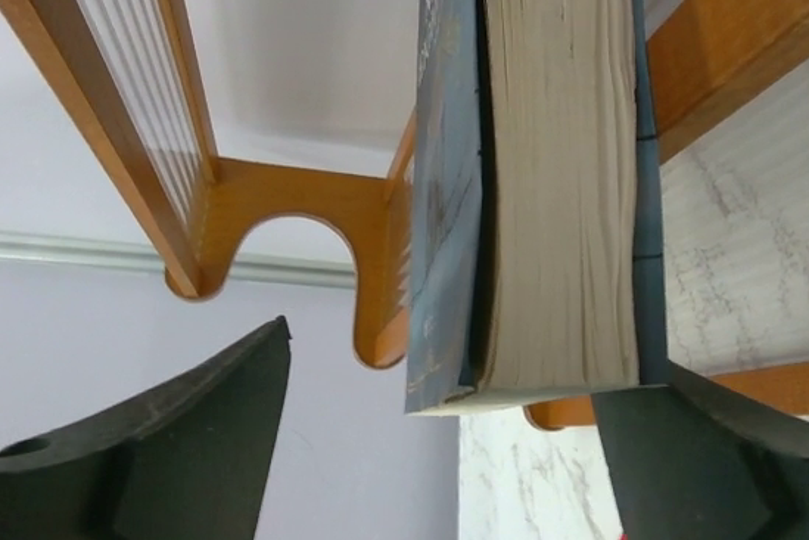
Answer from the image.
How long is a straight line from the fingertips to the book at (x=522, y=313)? Approximately 6.5 cm.
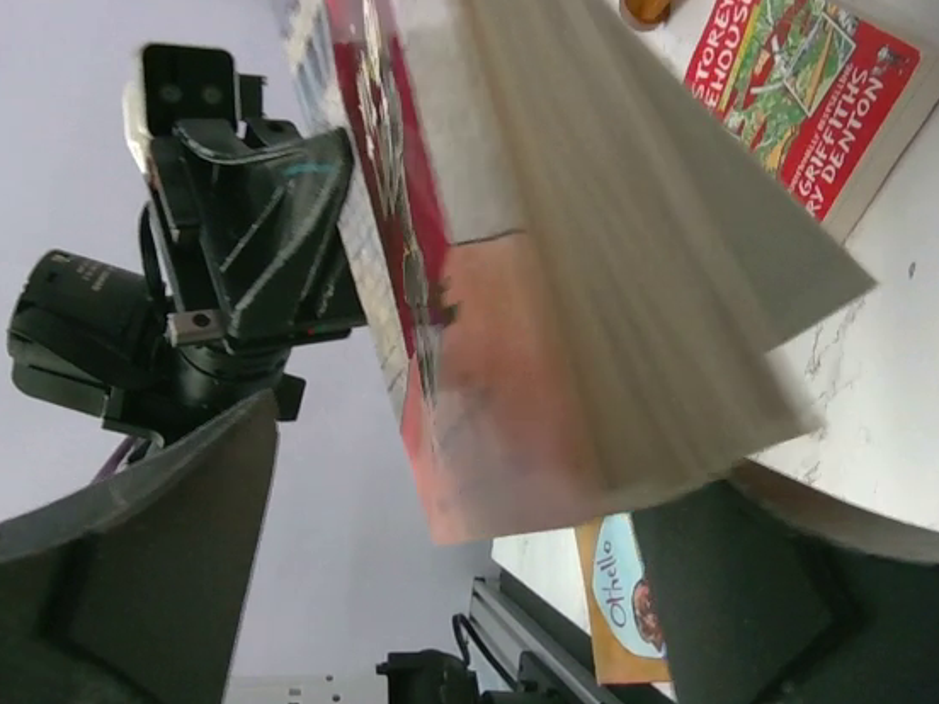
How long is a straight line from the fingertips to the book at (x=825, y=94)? Approximately 28.4 cm.
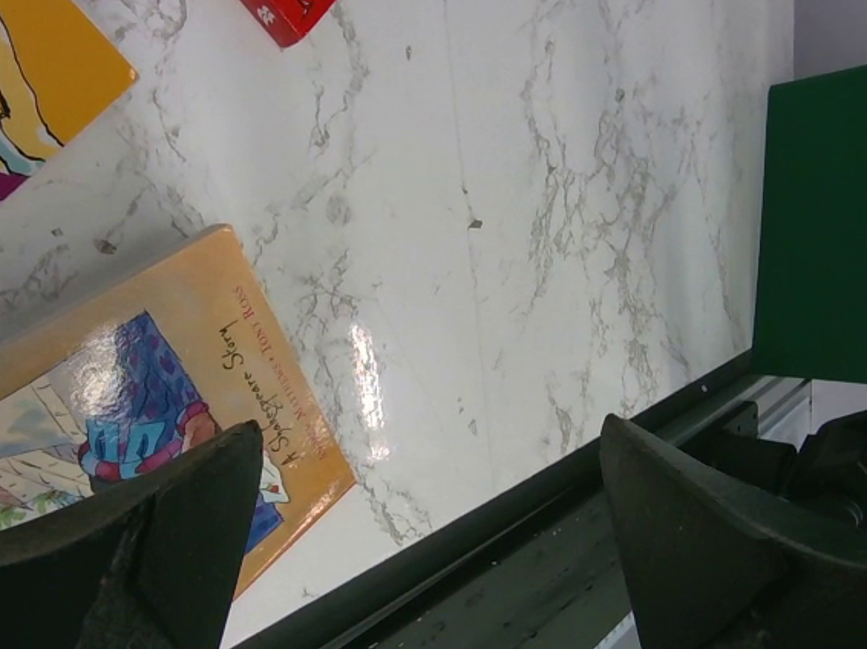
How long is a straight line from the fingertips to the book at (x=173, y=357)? Approximately 10.2 cm.
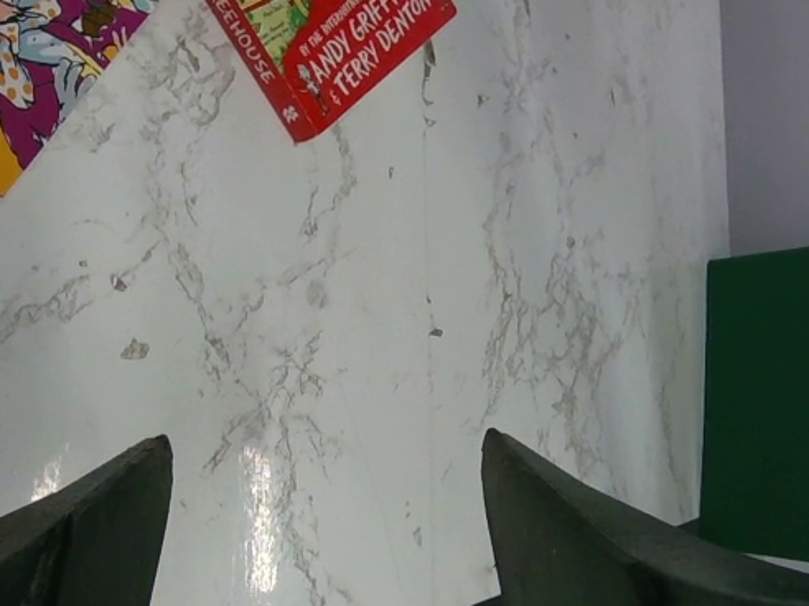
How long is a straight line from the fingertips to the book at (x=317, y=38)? Approximately 21.0 cm.
